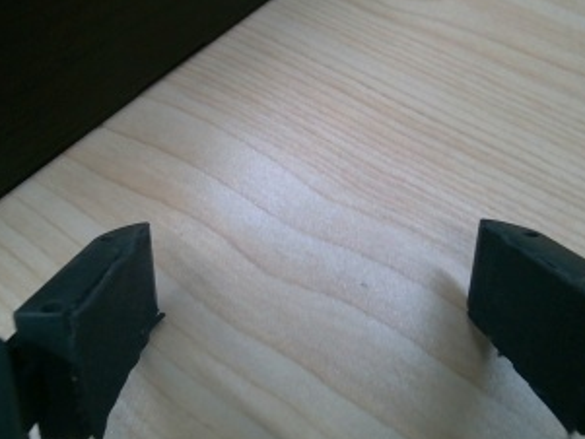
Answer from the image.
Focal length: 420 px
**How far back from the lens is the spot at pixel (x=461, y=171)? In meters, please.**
0.123 m

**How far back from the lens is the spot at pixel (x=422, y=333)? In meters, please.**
0.101 m

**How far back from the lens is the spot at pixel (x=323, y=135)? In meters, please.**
0.128 m

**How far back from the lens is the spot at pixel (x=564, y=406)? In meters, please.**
0.066 m

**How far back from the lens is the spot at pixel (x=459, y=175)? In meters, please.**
0.123 m

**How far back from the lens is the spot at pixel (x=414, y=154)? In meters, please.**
0.126 m

